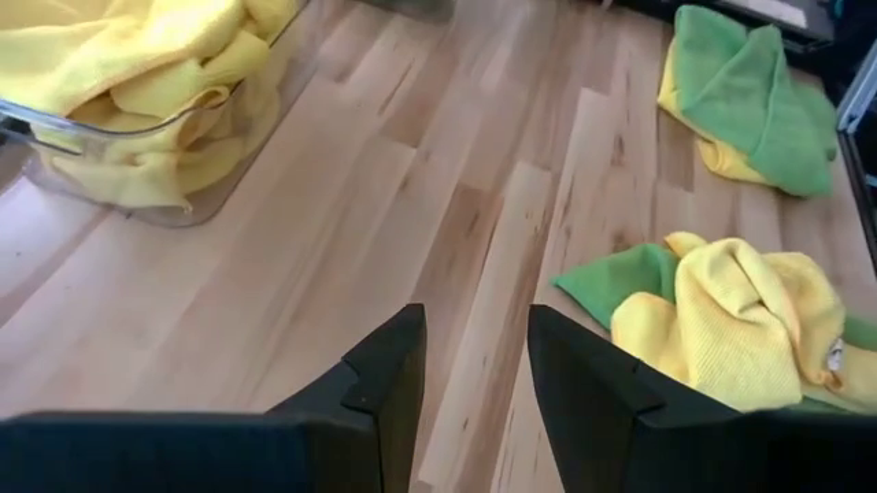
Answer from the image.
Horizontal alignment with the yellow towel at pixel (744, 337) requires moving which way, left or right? right
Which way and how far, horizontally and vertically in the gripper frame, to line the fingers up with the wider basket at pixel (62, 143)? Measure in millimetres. 230 left, 27 up
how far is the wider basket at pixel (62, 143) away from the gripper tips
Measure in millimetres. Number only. 283
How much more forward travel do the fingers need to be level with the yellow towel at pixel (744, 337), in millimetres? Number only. 154
